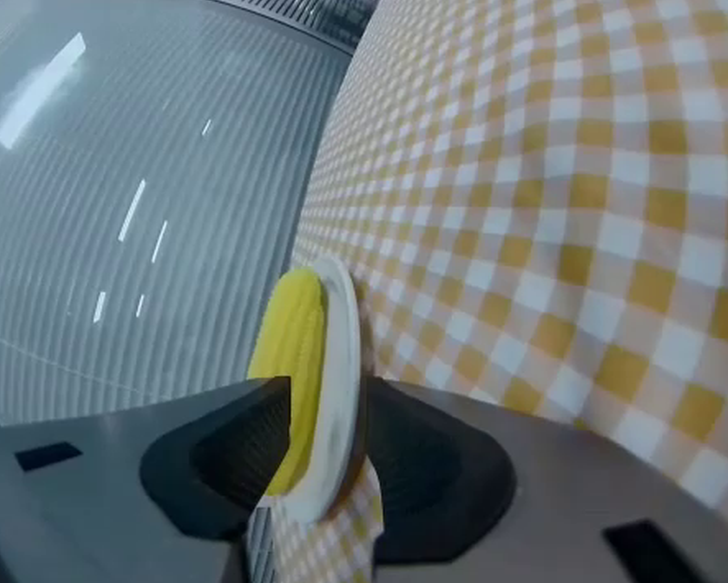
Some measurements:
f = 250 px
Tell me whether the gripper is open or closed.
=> Open
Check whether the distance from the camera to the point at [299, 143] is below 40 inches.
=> Yes.
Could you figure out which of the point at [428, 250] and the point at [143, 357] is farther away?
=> point at [143, 357]
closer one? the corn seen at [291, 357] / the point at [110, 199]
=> corn seen at [291, 357]
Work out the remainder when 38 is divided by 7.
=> The remainder is 3.
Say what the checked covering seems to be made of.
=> It seems to be made of woven fabric.
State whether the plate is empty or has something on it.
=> Has something on it
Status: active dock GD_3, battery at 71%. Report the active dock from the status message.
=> GD_3
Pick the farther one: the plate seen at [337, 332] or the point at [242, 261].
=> point at [242, 261]
